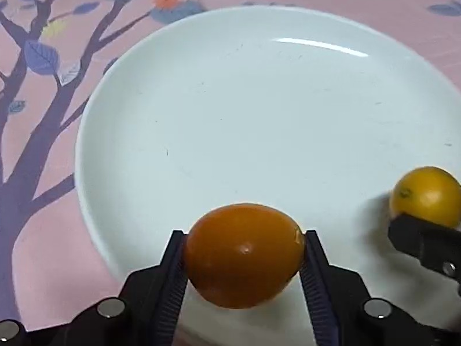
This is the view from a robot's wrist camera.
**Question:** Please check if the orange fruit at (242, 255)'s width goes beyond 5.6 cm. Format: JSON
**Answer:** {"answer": false}

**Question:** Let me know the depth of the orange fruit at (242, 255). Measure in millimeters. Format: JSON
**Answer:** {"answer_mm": 104}

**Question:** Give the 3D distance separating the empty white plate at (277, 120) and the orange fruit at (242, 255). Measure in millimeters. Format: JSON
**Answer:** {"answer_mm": 140}

